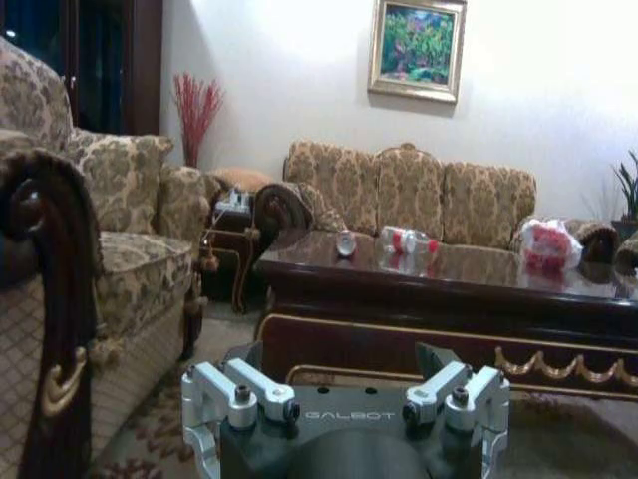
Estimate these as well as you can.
(1) quick check: the surface at <152, 320> or the surface at <553, 166> closer to cam? Tell me briefly.
Solution: The surface at <152, 320>, I think.
(2) How far does the camera sit from the bottle located at <409, 240>? Roughly is fine. Tell me briefly.
Solution: 1.1 m from the camera.
(3) Answer this for the image: the surface at <251, 308> closer to the camera than the surface at <479, 99>?
Solution: Yes
